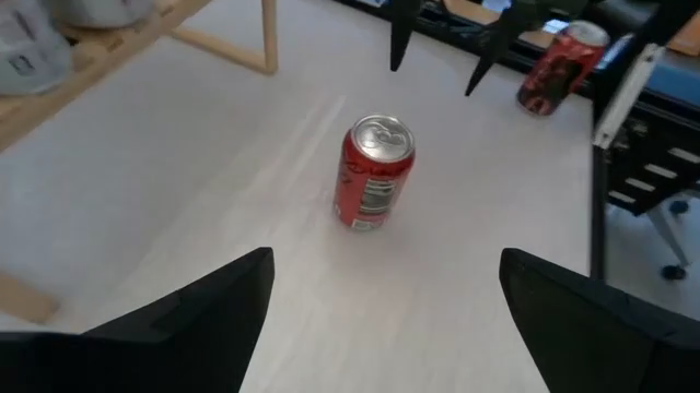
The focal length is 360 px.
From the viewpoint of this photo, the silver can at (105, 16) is 236mm away.
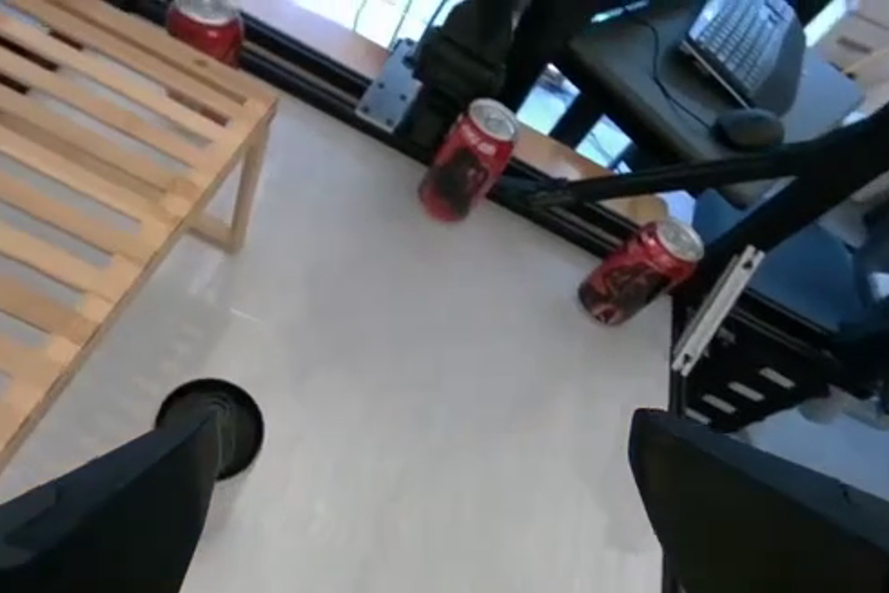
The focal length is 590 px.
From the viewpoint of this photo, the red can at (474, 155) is 567mm away.
